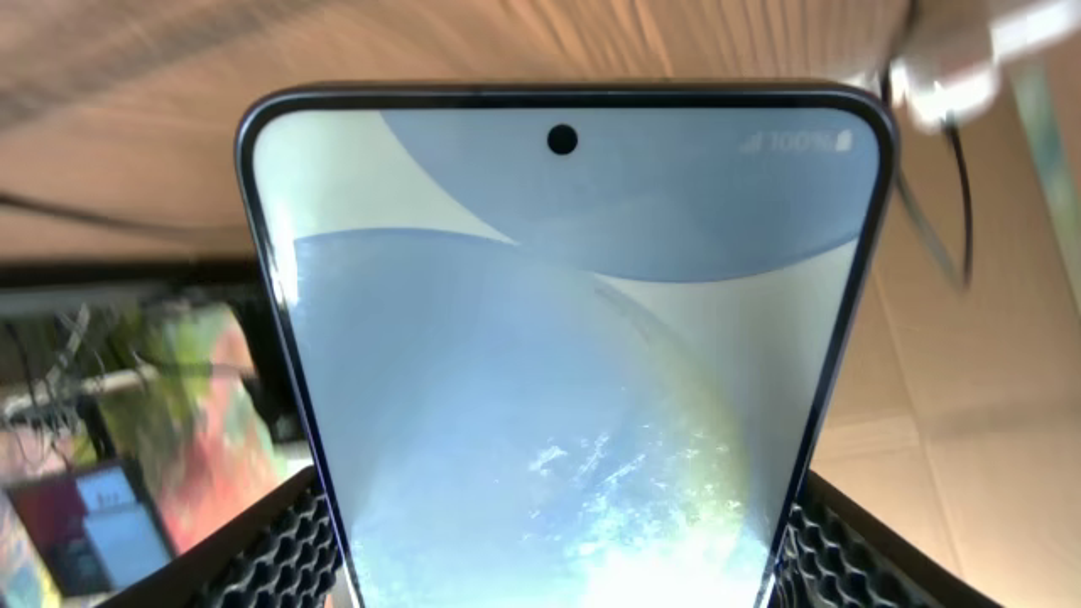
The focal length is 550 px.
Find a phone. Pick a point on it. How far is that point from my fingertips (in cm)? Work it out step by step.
Where the fingertips would meet: pixel (536, 499), depth ≈ 9.5 cm
Phone: pixel (564, 259), depth ≈ 6.8 cm
Forward = object depth - fingertip depth = 6.8 - 9.5 = -2.7 cm
Right of the fingertips ≈ 0.4 cm
Down from the fingertips ≈ -3.9 cm
Straight-line distance = sqrt(forward^2 + right^2 + down^2) = sqrt((-2.7)^2 + 0.4^2 + (-3.9)^2) = 4.8 cm
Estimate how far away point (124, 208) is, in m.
0.28
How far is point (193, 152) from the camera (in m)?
0.25
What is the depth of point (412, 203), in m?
0.07
